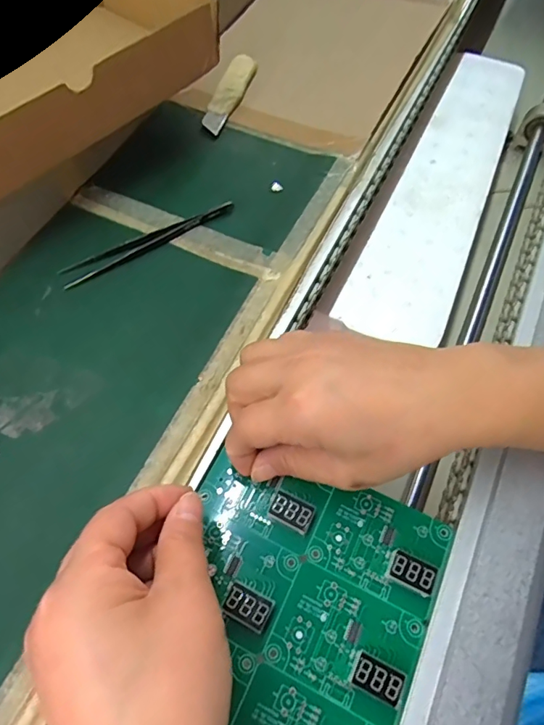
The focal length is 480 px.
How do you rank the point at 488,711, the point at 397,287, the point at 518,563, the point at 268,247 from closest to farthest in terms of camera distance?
1. the point at 488,711
2. the point at 518,563
3. the point at 268,247
4. the point at 397,287

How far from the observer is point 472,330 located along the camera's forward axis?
1.359ft

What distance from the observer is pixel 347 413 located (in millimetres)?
217

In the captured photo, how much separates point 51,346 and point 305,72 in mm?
339

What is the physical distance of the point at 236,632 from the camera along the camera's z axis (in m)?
0.242

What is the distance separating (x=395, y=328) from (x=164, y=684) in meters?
0.298

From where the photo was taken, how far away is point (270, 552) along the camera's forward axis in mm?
261

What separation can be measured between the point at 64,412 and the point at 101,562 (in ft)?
0.438

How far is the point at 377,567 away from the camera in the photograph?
25.7cm

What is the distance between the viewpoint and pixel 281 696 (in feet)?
0.755

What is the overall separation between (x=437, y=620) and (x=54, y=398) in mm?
248

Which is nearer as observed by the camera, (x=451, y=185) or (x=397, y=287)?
(x=397, y=287)

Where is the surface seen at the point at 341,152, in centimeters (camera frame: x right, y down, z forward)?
(5.8, -17.5, 39.7)

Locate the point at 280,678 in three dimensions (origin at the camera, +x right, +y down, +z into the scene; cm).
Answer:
(0.4, 15.4, 23.4)

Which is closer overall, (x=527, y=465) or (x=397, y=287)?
(x=527, y=465)

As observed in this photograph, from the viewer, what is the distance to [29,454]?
277mm

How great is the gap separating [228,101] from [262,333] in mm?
244

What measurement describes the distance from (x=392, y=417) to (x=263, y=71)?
1.255ft

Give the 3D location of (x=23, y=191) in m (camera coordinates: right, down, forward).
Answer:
(-0.168, -0.116, 0.324)

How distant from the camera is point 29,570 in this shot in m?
0.247

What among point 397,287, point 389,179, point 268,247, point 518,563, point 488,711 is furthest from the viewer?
point 389,179

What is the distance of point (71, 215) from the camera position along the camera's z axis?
37.2 centimetres

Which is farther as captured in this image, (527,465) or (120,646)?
(527,465)
